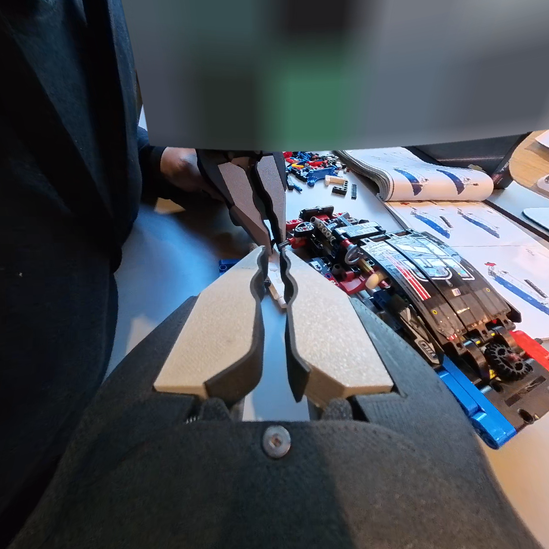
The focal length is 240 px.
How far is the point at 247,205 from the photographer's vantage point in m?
0.243

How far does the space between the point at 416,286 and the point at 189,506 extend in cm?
16.6

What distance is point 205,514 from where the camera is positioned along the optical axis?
0.133 feet

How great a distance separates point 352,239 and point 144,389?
0.671 ft

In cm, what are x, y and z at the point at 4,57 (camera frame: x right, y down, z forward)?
(-10.2, -8.2, 9.2)

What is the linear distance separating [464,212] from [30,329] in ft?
1.692

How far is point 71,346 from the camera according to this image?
14.3cm

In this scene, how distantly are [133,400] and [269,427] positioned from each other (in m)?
0.035

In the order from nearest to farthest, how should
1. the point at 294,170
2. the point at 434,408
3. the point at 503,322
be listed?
the point at 434,408
the point at 503,322
the point at 294,170

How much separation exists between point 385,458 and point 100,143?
241mm

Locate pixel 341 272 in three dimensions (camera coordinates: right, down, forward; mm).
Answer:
(67, -2, 242)

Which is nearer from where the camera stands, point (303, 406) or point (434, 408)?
point (434, 408)

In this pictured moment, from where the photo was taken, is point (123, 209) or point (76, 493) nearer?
point (76, 493)

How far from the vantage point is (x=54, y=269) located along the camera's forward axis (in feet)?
0.451

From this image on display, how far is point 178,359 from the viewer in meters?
0.071

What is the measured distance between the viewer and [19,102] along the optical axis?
103mm

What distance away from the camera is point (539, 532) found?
135mm

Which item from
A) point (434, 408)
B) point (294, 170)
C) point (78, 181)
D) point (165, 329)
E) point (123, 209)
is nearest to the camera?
point (434, 408)

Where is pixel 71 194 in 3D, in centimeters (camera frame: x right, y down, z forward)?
(-12.1, -4.8, 14.5)

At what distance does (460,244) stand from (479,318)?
21.3cm

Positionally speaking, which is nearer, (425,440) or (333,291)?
(425,440)

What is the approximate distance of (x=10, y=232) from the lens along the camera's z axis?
111 mm

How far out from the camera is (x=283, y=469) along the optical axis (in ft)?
0.151
